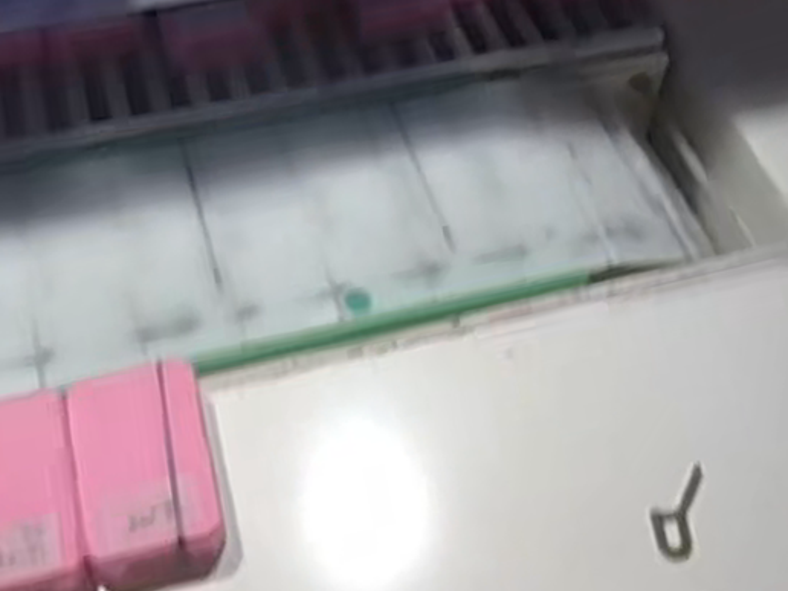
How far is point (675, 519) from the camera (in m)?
0.401
